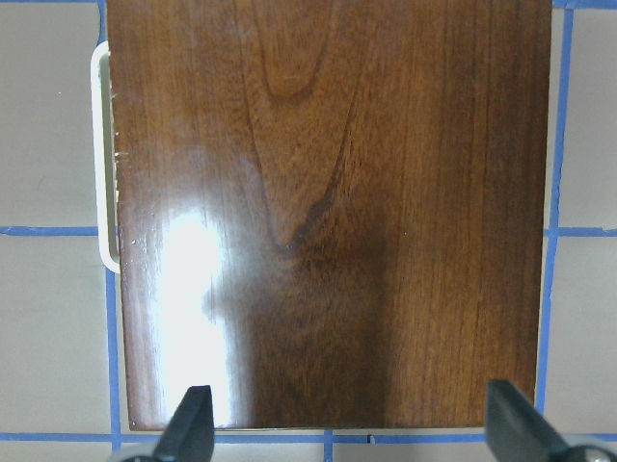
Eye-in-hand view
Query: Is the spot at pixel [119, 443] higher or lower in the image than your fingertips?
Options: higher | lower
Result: lower
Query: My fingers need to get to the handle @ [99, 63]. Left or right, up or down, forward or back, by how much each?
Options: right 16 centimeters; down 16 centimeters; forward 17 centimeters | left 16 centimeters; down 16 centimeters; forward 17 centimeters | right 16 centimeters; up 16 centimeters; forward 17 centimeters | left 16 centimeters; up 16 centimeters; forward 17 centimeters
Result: left 16 centimeters; up 16 centimeters; forward 17 centimeters
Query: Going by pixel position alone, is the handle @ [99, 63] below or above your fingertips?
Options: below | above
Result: above
